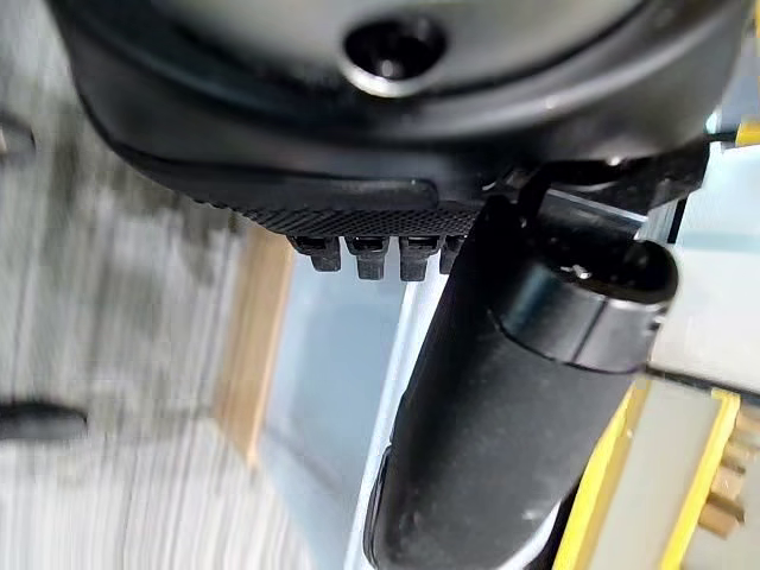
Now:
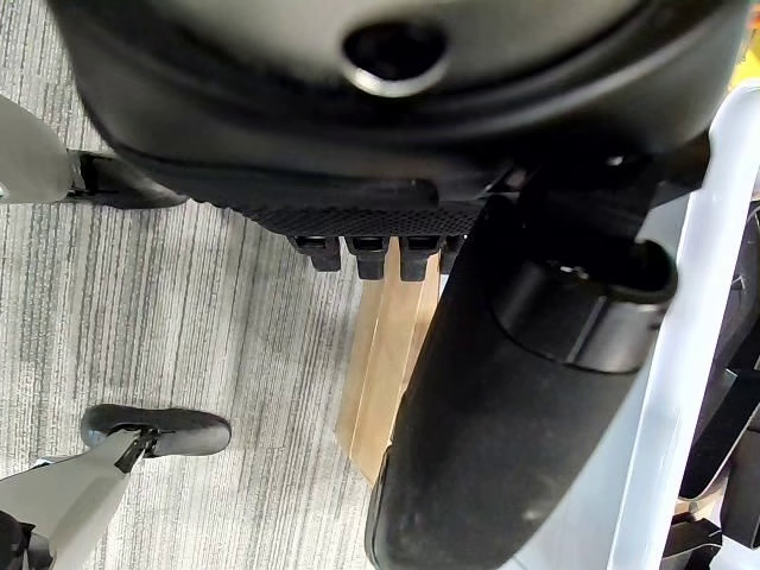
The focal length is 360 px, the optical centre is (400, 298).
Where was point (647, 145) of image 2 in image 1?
on the gripper
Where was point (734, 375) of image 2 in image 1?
hidden
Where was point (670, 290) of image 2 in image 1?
on the gripper
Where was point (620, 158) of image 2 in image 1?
on the gripper
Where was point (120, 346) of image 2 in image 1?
out of view
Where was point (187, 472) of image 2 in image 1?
[41, 467]
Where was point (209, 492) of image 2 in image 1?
[70, 485]
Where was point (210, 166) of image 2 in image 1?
on the gripper
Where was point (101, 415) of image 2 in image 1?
out of view
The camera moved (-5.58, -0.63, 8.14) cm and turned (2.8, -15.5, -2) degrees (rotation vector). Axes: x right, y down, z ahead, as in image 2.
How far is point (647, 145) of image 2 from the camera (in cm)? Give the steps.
In image 1: it moves with the camera, so can't triangulate
Estimated depth ≈ 5.8 cm
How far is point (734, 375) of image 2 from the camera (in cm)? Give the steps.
In image 1: hidden, so can't triangulate
Estimated depth ≈ 33.1 cm
